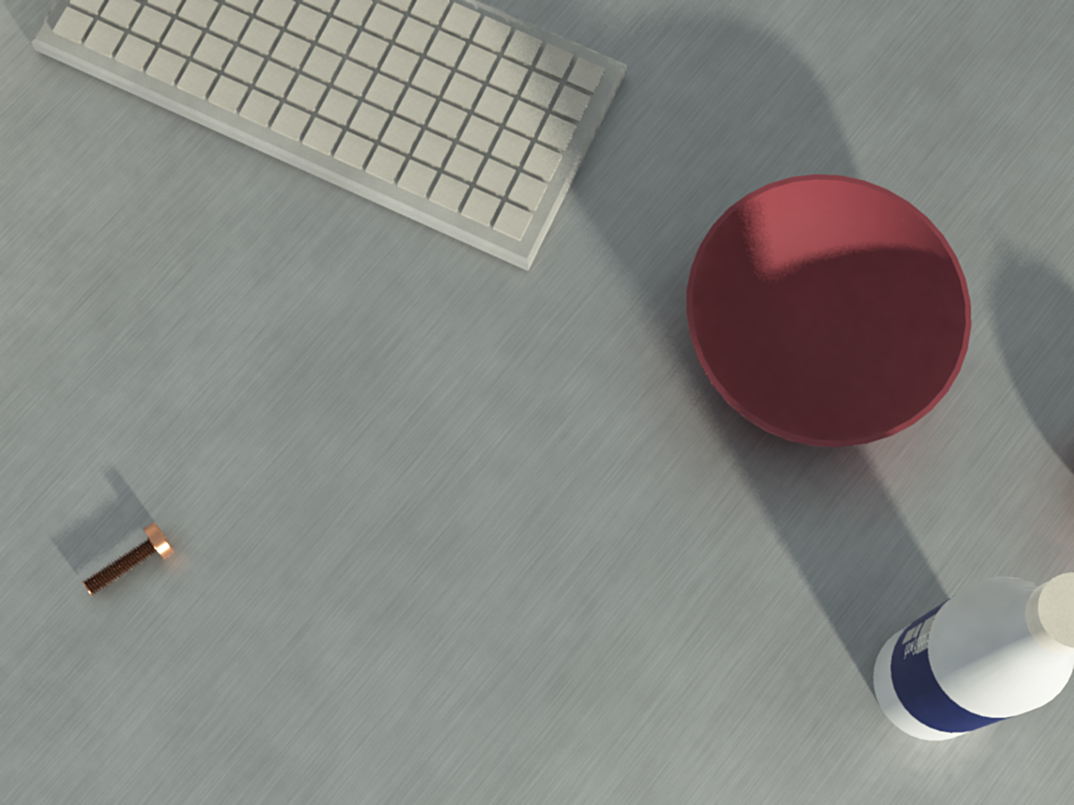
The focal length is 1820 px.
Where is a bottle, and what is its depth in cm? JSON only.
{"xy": [978, 657], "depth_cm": 77.7}
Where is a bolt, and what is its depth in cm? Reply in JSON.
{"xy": [131, 559], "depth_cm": 92.4}
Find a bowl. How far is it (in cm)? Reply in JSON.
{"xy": [828, 310], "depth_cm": 98.3}
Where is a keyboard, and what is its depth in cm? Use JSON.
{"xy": [369, 97], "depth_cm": 99.2}
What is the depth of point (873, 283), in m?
0.98
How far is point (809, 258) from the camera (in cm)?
98.7
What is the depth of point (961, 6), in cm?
103.9
